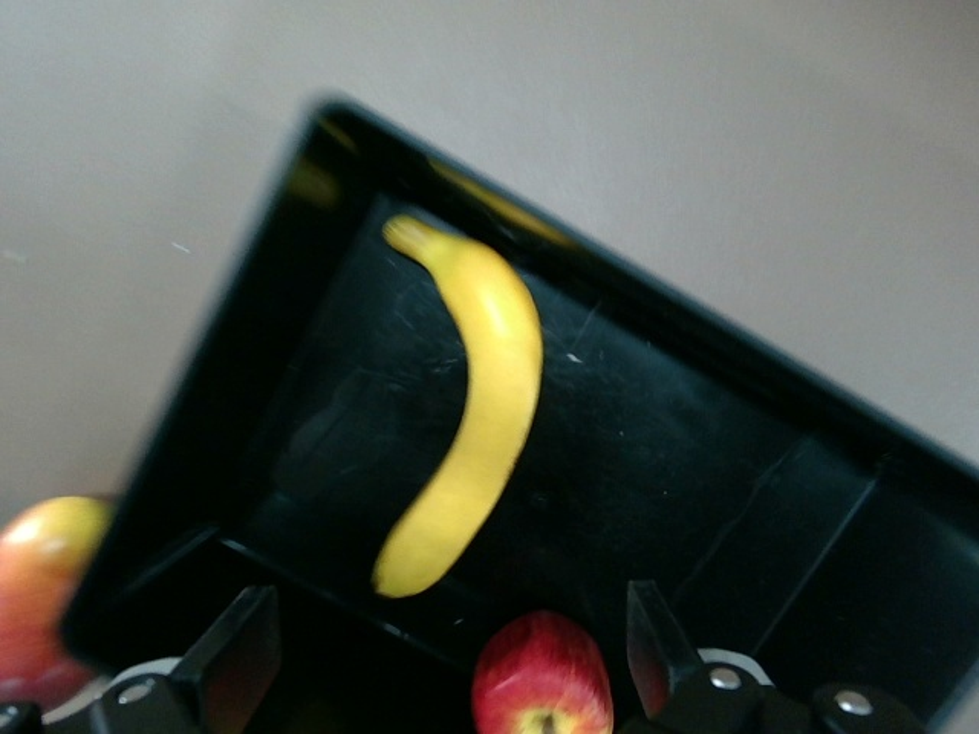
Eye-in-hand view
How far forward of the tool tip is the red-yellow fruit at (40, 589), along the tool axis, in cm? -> 11.6
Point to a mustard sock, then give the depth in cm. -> not in frame
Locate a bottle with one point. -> not in this picture
